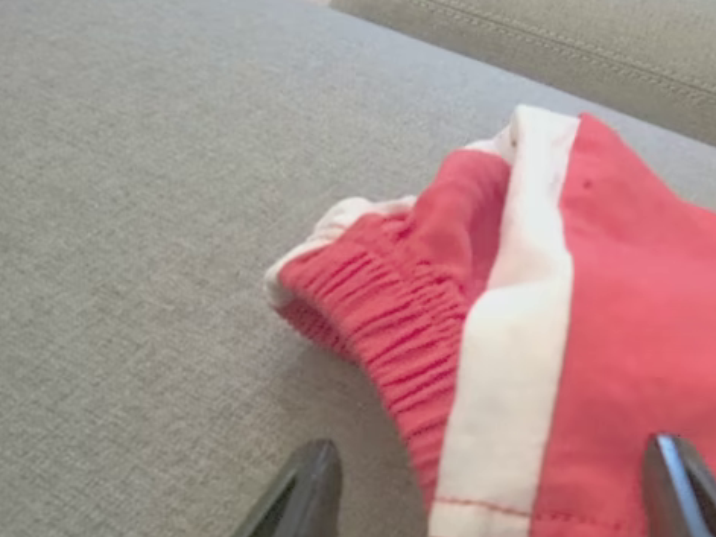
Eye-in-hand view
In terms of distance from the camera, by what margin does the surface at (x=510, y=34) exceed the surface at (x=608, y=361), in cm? 41.0 cm
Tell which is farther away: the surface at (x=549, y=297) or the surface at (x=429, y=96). the surface at (x=429, y=96)
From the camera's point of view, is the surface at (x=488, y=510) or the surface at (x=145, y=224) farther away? the surface at (x=145, y=224)
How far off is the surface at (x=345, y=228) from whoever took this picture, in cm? 15.6 cm
